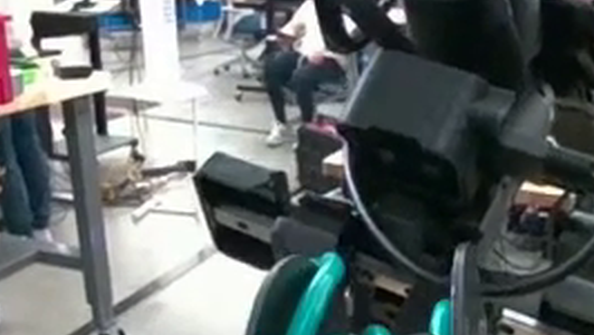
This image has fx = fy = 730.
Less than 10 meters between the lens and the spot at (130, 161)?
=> yes
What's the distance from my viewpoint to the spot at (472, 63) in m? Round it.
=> 0.3 meters
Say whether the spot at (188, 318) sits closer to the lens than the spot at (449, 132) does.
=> no
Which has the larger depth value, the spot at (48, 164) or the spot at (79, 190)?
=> the spot at (48, 164)
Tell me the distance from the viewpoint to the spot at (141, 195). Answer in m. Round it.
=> 4.5 meters
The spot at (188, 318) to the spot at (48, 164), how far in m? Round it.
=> 0.8 meters
